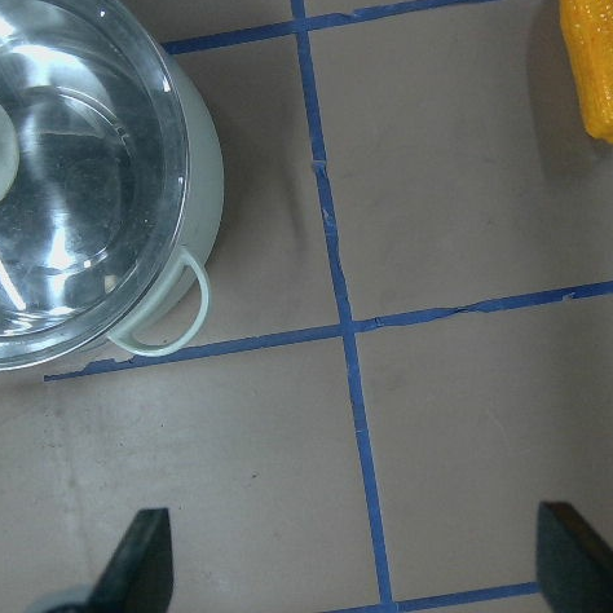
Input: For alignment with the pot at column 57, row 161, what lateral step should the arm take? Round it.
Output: It's 0.18 m to the left.
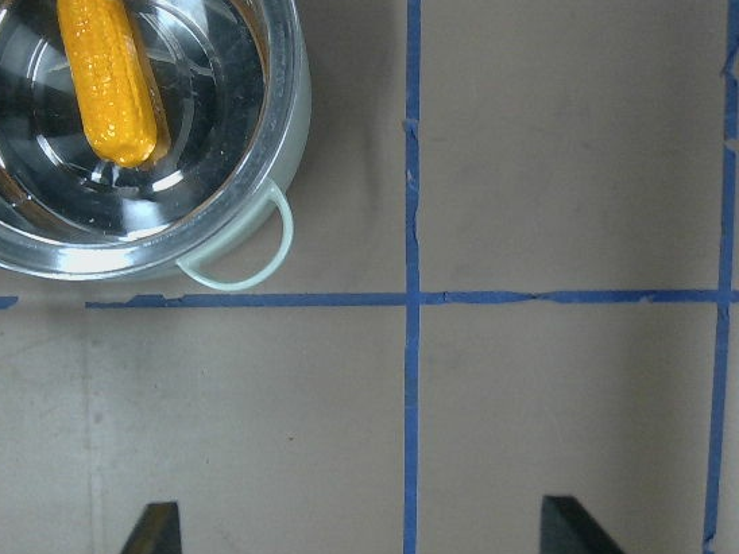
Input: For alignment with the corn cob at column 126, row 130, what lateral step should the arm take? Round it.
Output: It's 0.13 m to the left.
